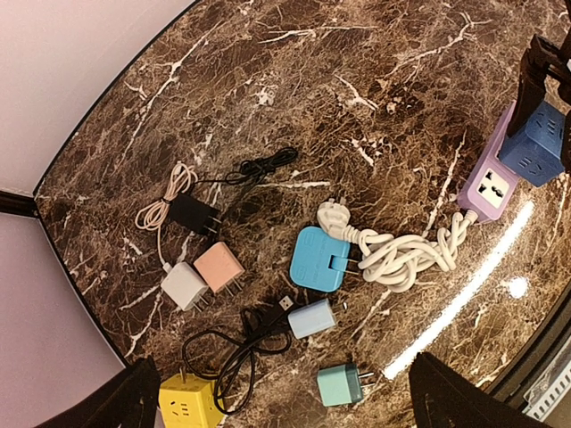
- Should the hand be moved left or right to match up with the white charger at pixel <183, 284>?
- Left
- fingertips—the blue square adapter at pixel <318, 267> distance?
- 22.9 cm
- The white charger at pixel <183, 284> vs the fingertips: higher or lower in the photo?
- Higher
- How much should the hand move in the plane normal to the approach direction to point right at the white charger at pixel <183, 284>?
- Left 11.3 cm / down 12.3 cm
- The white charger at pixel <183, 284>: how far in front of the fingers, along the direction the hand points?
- 21.1 cm
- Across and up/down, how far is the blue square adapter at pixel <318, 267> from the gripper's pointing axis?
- Right 3.8 cm / down 9.3 cm
